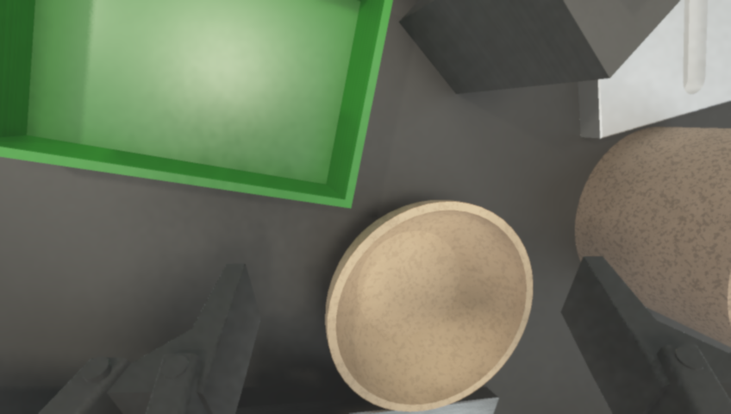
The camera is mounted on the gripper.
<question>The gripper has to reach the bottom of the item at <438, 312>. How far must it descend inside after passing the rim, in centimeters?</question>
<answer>2.6</answer>
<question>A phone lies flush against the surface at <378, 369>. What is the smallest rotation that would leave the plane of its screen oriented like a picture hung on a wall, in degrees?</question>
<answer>30</answer>
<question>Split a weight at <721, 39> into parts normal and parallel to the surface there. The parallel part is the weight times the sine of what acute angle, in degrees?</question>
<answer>0</answer>
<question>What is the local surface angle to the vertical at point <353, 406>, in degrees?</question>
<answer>0</answer>
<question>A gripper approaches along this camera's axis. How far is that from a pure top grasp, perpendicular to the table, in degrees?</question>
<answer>21</answer>
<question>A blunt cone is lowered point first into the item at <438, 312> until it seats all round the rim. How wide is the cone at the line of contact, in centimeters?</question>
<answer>7.9</answer>
